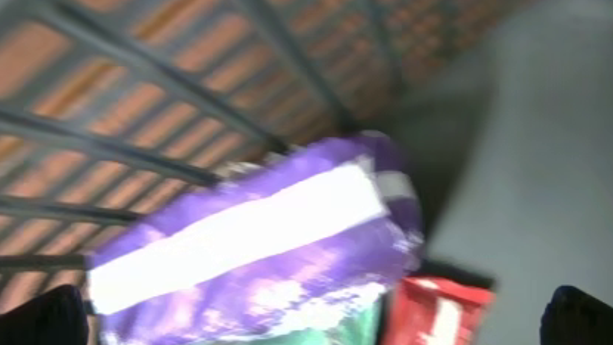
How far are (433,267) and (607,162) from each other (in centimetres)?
11.5

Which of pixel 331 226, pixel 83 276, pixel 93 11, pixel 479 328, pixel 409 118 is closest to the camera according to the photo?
pixel 93 11

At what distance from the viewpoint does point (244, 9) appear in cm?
14.8

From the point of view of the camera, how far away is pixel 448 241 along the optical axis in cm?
28.5

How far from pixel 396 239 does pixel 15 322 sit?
0.433 feet

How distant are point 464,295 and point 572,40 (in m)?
0.165

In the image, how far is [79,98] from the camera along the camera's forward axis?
0.142 meters

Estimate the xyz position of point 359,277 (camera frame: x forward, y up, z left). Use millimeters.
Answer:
(194, -42, -21)

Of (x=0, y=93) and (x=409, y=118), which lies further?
(x=409, y=118)

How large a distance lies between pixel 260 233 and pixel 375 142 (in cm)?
5.9

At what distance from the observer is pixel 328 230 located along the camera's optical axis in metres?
0.186

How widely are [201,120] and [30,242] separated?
88 mm

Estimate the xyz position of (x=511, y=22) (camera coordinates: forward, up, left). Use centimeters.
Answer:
(28.8, 9.2, -12.6)

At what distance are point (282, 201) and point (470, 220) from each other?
14.0 cm

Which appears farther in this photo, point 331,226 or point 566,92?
point 566,92

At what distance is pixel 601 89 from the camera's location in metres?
0.274

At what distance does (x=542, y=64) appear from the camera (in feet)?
0.930

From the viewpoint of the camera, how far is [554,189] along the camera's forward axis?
0.274 metres

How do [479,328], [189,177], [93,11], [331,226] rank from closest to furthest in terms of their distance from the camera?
[93,11]
[331,226]
[189,177]
[479,328]

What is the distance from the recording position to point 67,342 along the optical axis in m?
0.096

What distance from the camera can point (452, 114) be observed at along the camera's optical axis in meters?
0.293

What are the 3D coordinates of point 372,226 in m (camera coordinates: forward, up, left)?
(0.182, -0.020, -0.025)

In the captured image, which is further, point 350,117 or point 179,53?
point 350,117
